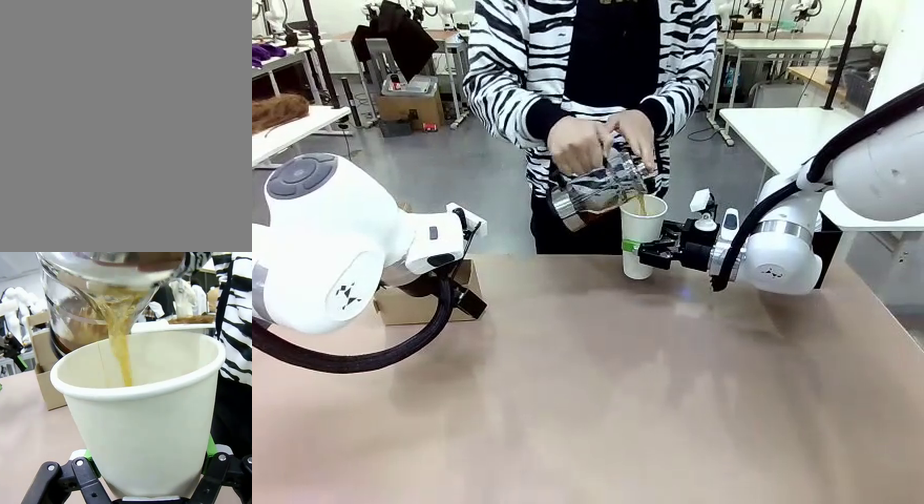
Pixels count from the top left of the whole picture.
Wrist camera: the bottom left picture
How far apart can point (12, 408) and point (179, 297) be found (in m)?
3.123

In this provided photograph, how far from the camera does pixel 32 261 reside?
412.5cm

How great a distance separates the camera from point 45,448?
0.302 m

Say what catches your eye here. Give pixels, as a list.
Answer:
- brown drink [121, 352]
- cup [145, 426]

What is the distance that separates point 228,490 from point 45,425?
1.151 ft

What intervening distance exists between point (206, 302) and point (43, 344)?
14.675 ft

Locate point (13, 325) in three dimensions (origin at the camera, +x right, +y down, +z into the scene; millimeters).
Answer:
(-1211, -563, 1747)

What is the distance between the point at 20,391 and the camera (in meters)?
0.561

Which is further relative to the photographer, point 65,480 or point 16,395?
point 16,395

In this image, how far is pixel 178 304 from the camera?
298.9 cm

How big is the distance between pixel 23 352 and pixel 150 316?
213.6 centimetres

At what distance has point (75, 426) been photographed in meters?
0.361

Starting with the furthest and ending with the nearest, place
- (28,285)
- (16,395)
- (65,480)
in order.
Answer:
(28,285)
(16,395)
(65,480)

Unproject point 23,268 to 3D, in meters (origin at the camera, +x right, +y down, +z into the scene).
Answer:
(-3.102, -3.265, 4.458)

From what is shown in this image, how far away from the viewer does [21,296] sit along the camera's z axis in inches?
69.93

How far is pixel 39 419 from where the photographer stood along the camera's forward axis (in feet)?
1.291

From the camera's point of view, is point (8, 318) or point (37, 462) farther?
point (8, 318)

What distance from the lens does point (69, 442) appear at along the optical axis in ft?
1.029
